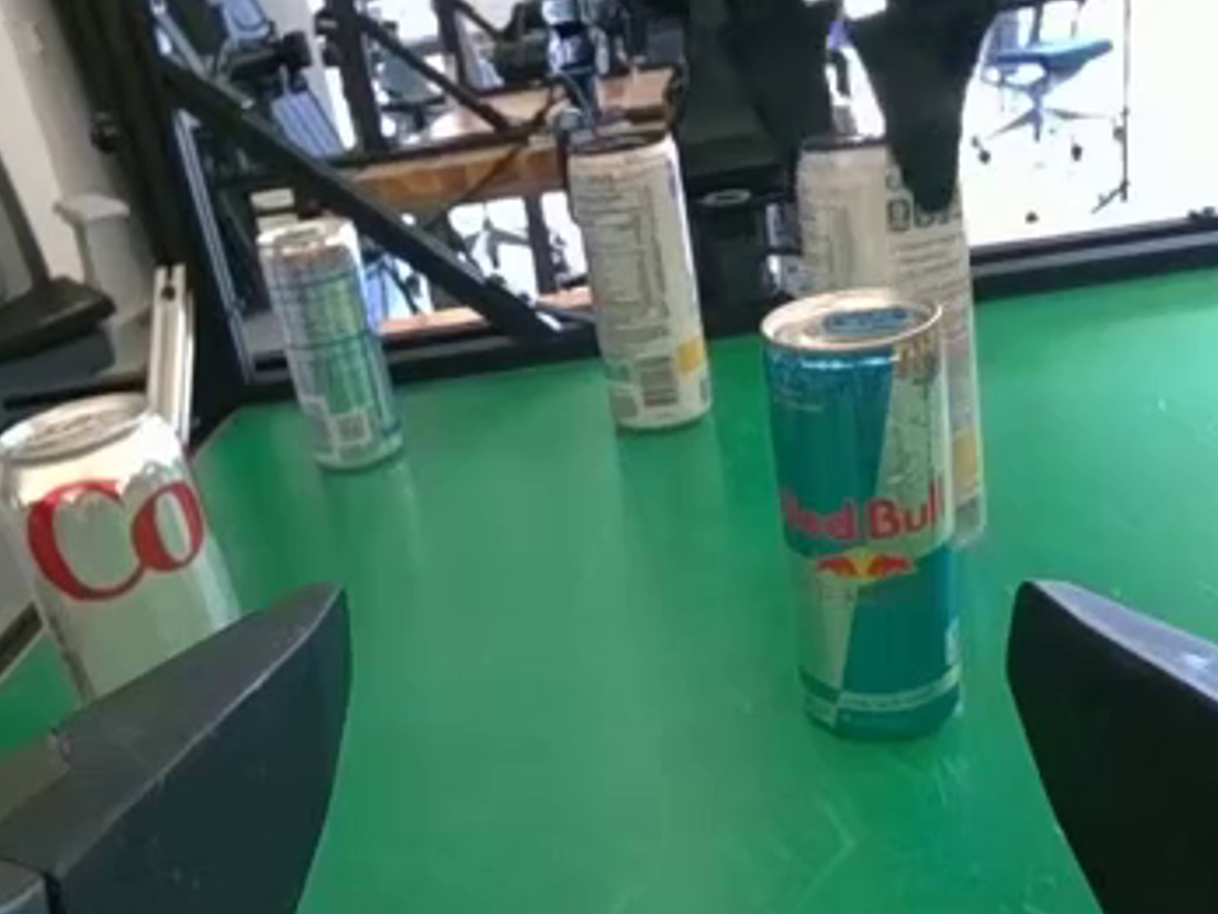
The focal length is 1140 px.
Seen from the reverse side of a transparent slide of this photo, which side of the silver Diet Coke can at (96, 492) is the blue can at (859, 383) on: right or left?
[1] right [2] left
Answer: 2
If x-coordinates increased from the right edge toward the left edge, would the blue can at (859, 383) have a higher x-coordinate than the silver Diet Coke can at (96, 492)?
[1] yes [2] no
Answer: 2
